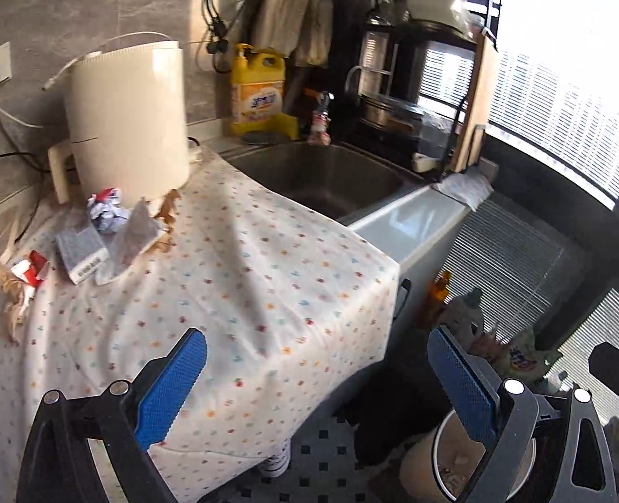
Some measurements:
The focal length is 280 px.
Pixel (496, 288) has a depth from the camera of 74.8 cm.
Given pixel (417, 57) and pixel (491, 67), the farther one from the lens is pixel (417, 57).
The photo places pixel (508, 79) at a depth of 49.8 cm.
